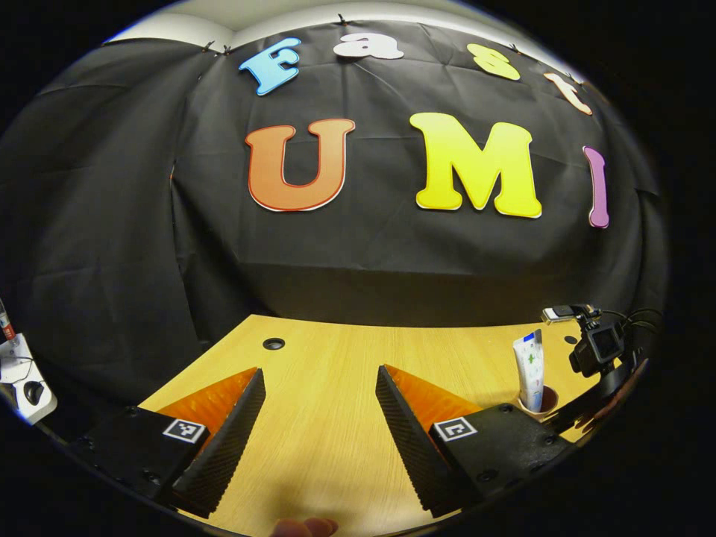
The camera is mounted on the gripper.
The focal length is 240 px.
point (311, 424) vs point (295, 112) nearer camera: point (311, 424)
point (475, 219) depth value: 514 millimetres
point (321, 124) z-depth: 518 millimetres
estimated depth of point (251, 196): 544 millimetres
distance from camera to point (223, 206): 524 millimetres
